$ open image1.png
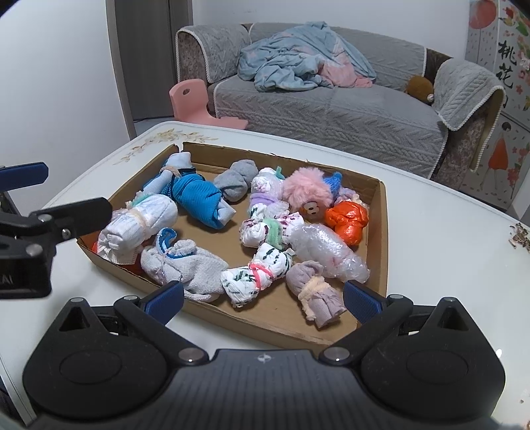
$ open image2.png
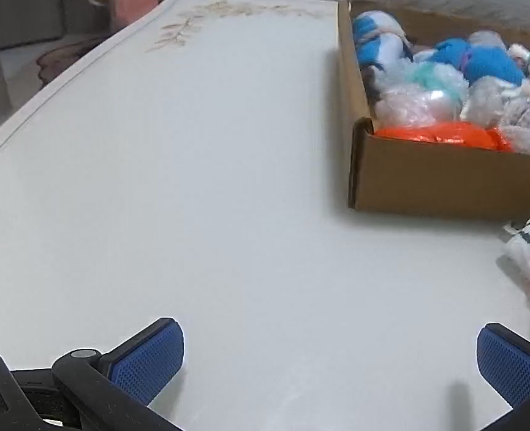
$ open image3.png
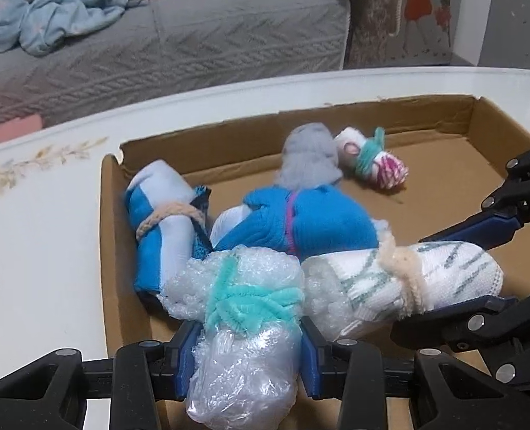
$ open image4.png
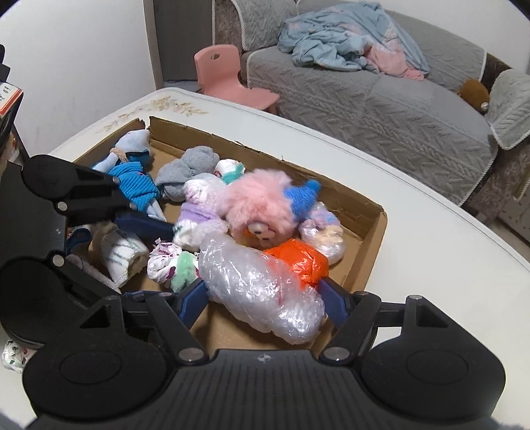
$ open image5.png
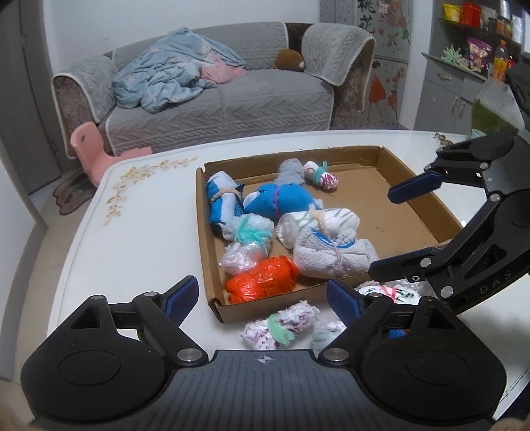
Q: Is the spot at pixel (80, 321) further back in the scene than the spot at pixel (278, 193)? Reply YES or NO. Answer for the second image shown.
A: NO
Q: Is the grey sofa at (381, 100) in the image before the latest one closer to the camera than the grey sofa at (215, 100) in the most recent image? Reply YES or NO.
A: YES
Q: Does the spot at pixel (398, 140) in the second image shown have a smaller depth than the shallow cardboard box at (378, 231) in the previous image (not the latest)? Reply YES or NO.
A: NO
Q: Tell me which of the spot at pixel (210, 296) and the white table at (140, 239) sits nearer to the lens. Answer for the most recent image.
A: the spot at pixel (210, 296)
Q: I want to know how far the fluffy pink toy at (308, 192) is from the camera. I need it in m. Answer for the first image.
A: roughly 0.265 metres
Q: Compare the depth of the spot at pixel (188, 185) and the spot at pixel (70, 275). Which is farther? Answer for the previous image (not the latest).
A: the spot at pixel (188, 185)
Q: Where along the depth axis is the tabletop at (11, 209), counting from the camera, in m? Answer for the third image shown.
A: roughly 0.278 metres
